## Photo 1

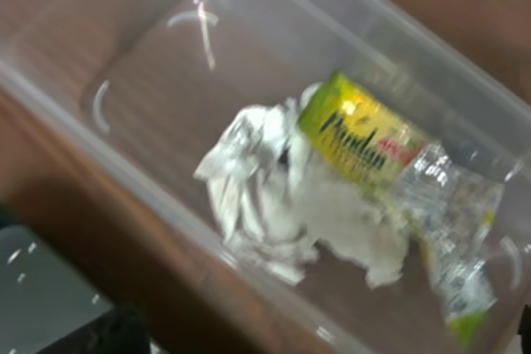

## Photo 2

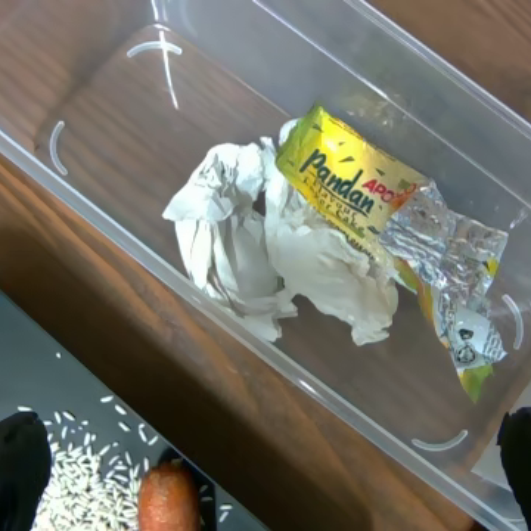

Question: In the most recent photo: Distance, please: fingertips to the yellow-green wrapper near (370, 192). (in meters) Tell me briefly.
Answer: 0.167 m, roughly.

